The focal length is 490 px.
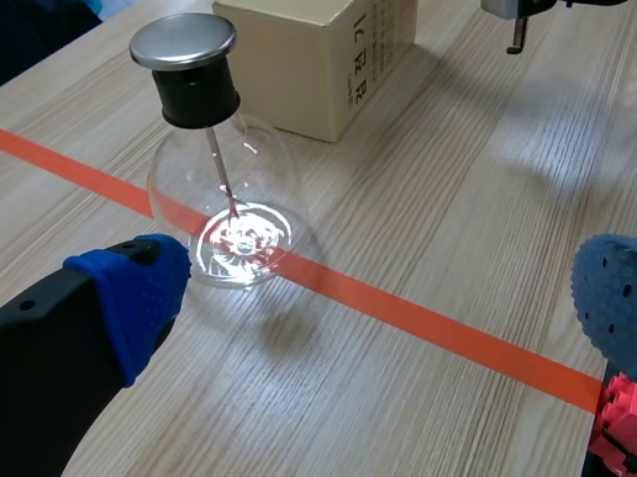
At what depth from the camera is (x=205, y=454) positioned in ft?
0.850

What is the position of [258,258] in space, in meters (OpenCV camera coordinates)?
(-0.037, 0.012, 0.308)

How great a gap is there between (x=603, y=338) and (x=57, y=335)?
0.102 metres

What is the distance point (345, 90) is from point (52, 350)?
34.1cm

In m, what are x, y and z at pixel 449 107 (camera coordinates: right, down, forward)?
(0.115, -0.114, 0.417)

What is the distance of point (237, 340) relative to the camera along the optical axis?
29.9 cm

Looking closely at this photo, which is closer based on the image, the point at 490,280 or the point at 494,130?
the point at 490,280

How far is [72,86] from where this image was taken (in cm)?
49.8

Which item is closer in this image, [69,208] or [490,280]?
[490,280]

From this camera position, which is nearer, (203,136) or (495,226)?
(203,136)

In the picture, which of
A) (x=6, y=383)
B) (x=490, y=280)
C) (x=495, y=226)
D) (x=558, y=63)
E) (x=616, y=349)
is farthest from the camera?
(x=558, y=63)

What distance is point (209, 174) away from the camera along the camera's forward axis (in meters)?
0.267

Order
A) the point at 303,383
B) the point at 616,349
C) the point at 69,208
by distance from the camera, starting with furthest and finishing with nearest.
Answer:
1. the point at 69,208
2. the point at 303,383
3. the point at 616,349

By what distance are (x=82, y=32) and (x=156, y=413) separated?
602 millimetres

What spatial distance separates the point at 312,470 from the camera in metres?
0.248

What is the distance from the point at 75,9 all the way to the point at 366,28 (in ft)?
1.643

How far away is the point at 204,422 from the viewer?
27.0cm

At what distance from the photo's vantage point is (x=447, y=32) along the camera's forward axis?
1.622 feet

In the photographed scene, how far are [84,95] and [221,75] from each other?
31.7 centimetres

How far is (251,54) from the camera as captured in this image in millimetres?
377

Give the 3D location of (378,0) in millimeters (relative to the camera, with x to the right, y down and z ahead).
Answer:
(48, -189, 381)

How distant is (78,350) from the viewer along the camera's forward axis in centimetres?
8.3

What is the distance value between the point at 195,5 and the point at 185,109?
0.416 m
